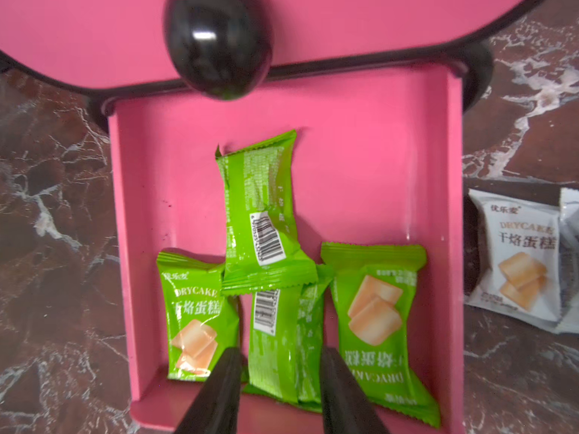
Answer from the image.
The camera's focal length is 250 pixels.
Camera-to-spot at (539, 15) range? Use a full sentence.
The spot at (539, 15) sits 22.5cm from the camera.
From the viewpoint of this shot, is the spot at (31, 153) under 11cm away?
No.
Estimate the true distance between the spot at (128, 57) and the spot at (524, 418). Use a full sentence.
In the real scene, the spot at (128, 57) and the spot at (524, 418) are separated by 27.8cm, point to point.
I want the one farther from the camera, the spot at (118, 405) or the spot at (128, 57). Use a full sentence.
Between the spot at (118, 405) and the spot at (128, 57), the more distant from the lens is the spot at (118, 405).
